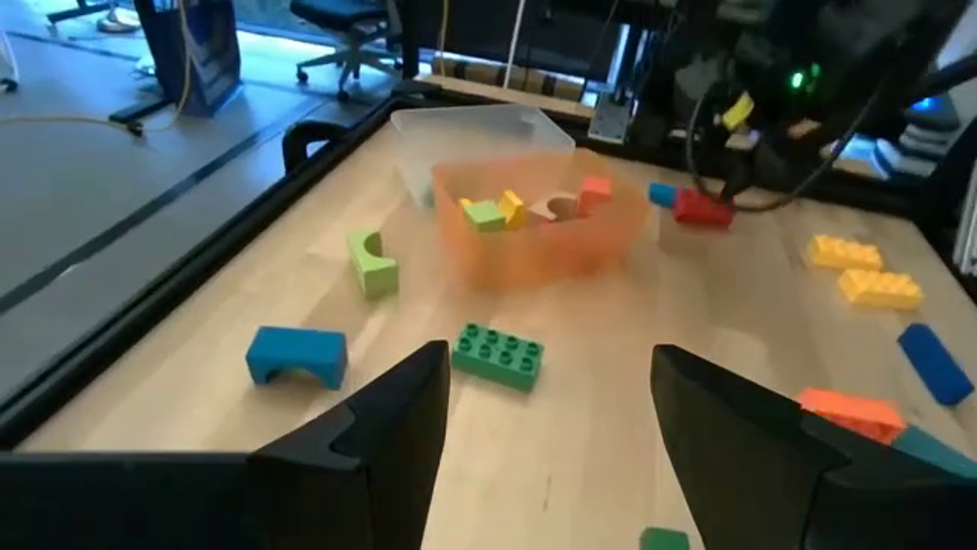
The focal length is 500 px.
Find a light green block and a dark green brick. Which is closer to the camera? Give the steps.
Light green block: pixel (377, 269), depth ≈ 41.5 cm
Dark green brick: pixel (496, 356), depth ≈ 36.6 cm
Comparison: 36.6 < 41.5
Closer to the camera: dark green brick
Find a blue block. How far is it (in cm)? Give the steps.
Position in the image: (286, 349)
Opposite edges: (248, 354), (347, 360)
Apparent span = √((347 - 248)² + (360 - 354)²) = 99 px
True span ≈ 6.5 cm
Depth = focal length · true span / apparent span = 500 · 6.5 / 99 = 32.8 cm
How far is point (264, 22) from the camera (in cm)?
340.8
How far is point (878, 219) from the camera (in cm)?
62.9
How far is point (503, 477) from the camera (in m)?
0.315
